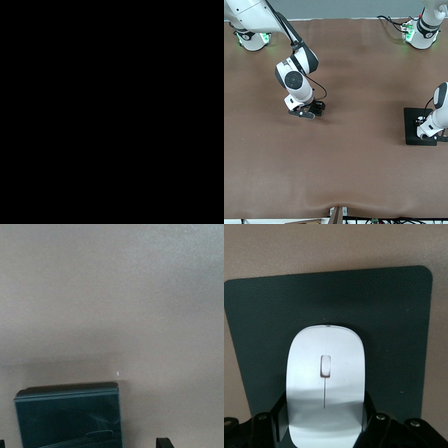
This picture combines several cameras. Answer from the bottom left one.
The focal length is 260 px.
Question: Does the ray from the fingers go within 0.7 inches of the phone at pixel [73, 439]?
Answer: Yes.

